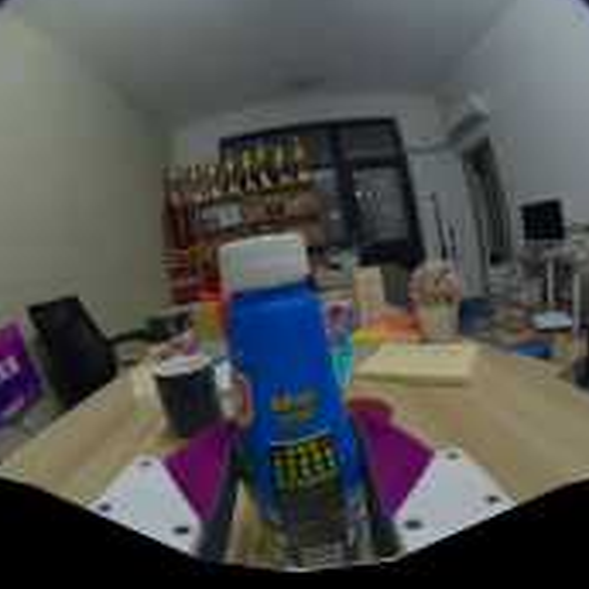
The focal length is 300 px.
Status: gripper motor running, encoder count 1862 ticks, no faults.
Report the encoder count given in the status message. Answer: 1862 ticks
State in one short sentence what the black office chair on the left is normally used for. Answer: It is normally used for sitting on, often at a desk or table.
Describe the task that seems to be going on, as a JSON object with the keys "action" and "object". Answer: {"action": "gripping", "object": "blue bottle with a white cap"}
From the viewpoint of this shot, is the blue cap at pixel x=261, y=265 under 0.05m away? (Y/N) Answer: N
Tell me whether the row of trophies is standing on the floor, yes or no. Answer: No, they're on top of the shelves.
